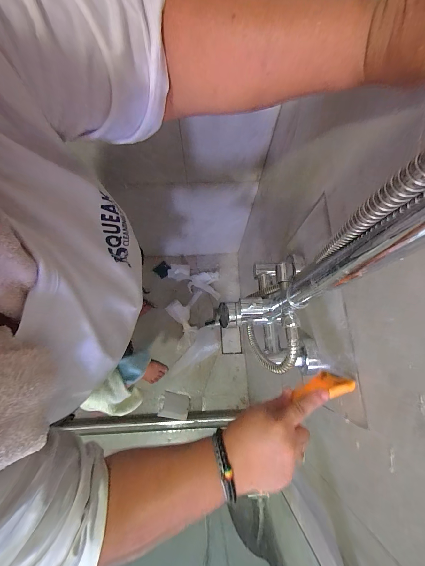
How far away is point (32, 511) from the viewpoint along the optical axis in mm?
194

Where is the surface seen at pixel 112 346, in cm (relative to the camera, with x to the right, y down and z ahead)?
(-11.3, 7.2, 28.4)

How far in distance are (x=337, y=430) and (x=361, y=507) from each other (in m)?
0.08

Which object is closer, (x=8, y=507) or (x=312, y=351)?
(x=8, y=507)

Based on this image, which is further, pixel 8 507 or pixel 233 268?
pixel 233 268

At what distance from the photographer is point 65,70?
0.18 meters

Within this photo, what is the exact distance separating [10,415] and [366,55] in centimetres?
34.3

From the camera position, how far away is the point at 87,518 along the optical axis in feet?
0.76

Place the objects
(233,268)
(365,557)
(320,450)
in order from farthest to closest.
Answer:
1. (233,268)
2. (320,450)
3. (365,557)

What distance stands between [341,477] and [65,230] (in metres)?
0.45

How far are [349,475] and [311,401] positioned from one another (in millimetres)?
130

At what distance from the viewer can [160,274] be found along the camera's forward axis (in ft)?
4.03

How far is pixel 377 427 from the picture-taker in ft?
0.85

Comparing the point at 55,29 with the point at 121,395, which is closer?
the point at 55,29

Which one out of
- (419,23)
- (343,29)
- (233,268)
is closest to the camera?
(419,23)

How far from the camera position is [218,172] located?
0.69 meters

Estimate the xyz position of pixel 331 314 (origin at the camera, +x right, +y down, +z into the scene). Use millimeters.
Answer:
(161, 42, 340)

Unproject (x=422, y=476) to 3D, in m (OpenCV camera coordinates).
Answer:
(0.172, 0.159, 0.205)

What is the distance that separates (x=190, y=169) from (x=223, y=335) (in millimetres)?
745

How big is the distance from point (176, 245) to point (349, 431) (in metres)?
0.97

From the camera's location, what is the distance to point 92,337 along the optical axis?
24.6 centimetres

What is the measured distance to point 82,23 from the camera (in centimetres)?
17.3

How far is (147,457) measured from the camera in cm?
28.2
